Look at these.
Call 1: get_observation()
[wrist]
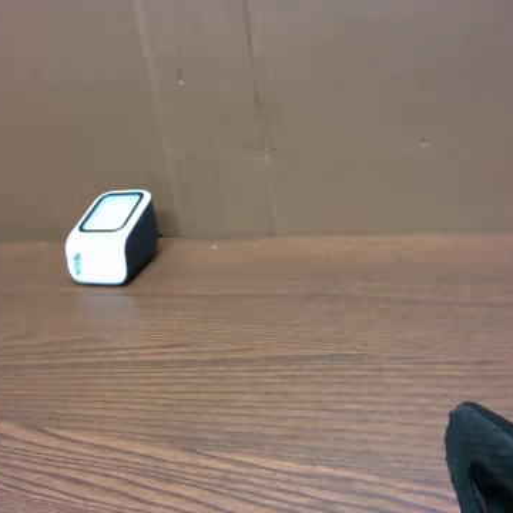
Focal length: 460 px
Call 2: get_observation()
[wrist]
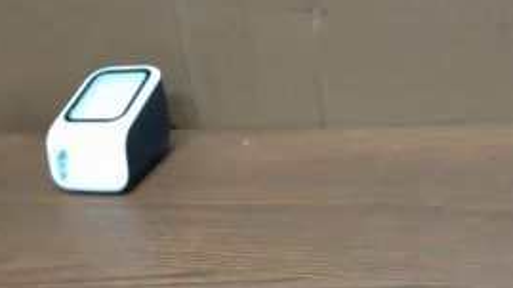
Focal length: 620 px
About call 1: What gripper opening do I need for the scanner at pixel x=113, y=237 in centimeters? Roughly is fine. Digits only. 12
